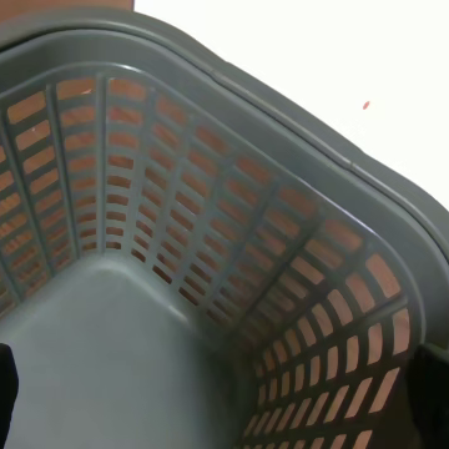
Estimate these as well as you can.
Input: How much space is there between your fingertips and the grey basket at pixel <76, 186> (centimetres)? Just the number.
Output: 25.7
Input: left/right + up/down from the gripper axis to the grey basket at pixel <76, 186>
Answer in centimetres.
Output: left by 10.4 and down by 4.1
